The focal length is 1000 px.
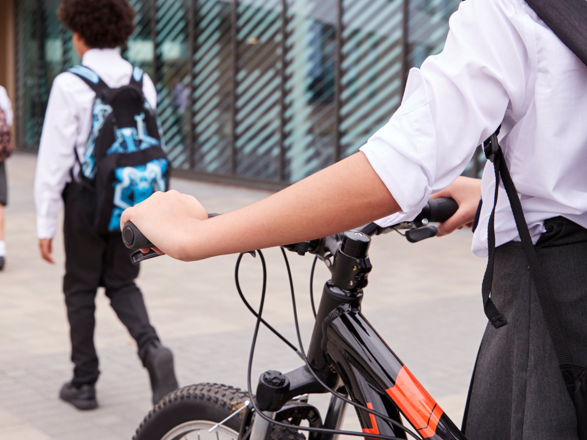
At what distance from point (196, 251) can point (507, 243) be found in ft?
1.54

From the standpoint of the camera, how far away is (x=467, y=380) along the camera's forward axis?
528 cm

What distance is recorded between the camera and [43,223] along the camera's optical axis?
466 cm

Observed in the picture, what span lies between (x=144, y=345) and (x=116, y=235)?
1.70ft

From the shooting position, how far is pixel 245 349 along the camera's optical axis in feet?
18.9

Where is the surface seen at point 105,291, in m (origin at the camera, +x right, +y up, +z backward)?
(-0.88, -0.33, -4.62)

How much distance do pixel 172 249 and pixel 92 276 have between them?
312 cm

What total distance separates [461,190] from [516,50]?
2.05 feet

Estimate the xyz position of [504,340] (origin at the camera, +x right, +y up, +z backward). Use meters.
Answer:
(0.32, -0.18, -1.58)

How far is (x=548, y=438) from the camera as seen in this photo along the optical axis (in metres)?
1.50

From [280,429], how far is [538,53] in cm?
85

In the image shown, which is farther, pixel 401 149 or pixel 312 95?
pixel 312 95

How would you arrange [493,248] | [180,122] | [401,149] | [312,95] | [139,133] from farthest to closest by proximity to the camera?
[180,122], [312,95], [139,133], [493,248], [401,149]

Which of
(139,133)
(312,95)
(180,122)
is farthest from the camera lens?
(180,122)

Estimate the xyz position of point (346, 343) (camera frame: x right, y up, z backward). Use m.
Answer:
(0.09, -0.21, -1.77)

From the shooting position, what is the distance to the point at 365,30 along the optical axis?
38.6 feet

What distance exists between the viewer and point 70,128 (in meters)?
4.45

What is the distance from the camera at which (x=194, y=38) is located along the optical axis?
48.5 feet

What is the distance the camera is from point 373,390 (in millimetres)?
1707

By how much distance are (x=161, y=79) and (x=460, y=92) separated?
48.0ft

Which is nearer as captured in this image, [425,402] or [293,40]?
[425,402]

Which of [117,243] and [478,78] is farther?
[117,243]

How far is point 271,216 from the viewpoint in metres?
1.42
